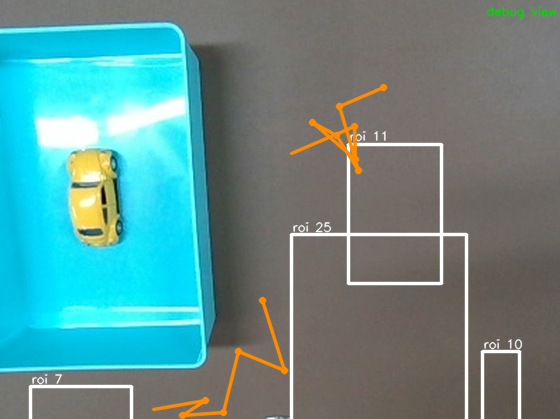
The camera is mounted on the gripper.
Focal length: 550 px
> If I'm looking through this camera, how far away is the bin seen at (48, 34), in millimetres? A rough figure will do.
484 mm.
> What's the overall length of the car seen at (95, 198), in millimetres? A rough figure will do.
103 mm.
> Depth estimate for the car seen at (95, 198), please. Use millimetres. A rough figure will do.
566 mm.
